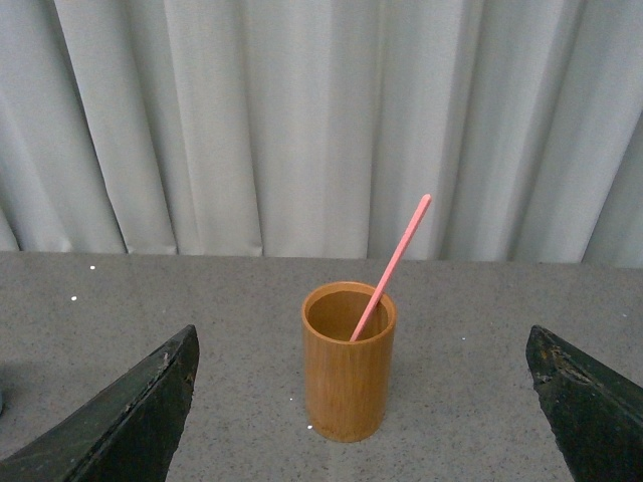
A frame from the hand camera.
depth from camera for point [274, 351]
About 472 mm
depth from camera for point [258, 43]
About 516 mm
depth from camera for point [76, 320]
About 518 mm
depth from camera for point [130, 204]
About 596 mm
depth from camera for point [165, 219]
About 629 mm
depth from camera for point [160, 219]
About 622 mm
